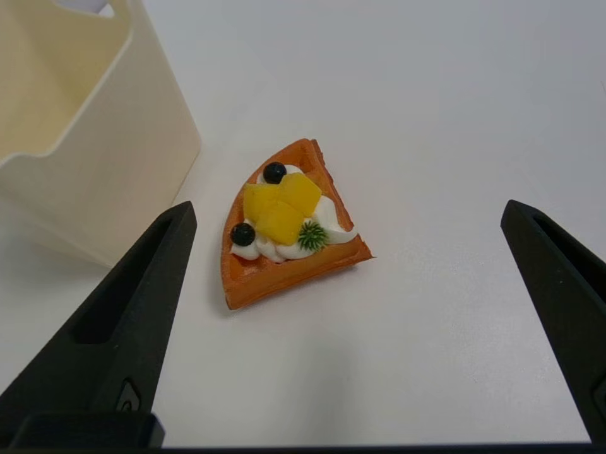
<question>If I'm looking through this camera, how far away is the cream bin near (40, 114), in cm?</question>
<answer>Depth: 28.0 centimeters.</answer>
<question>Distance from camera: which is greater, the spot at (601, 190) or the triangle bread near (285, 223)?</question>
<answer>Probably the spot at (601, 190).</answer>
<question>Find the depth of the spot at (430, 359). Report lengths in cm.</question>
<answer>Estimated at 22.6 centimeters.</answer>
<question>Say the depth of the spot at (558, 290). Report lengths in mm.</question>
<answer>Approximately 90 millimeters.</answer>
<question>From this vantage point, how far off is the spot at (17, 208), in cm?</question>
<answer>Somewhere near 17.7 centimeters.</answer>
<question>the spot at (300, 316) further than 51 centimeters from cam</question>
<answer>No</answer>
